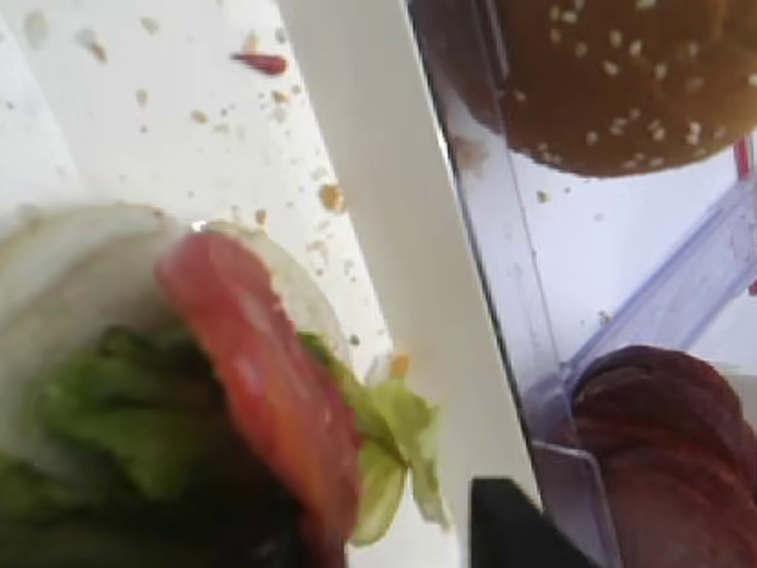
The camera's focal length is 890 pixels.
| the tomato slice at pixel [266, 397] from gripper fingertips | 3.0 cm |
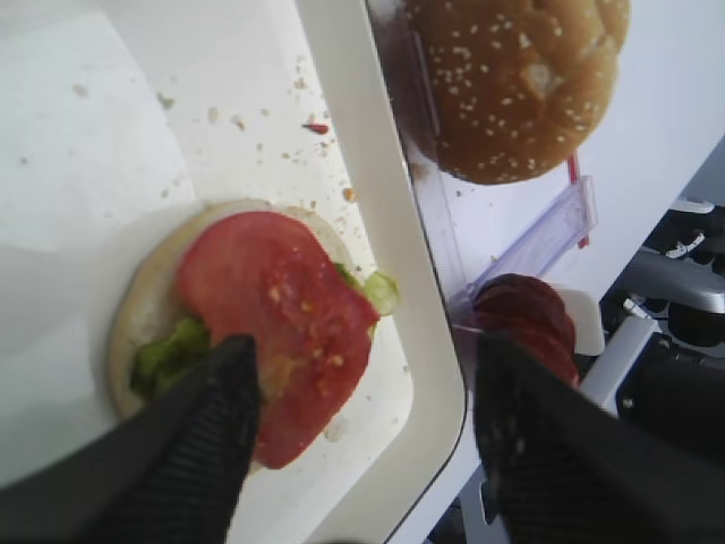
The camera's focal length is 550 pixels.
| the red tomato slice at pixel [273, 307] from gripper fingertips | 5.2 cm |
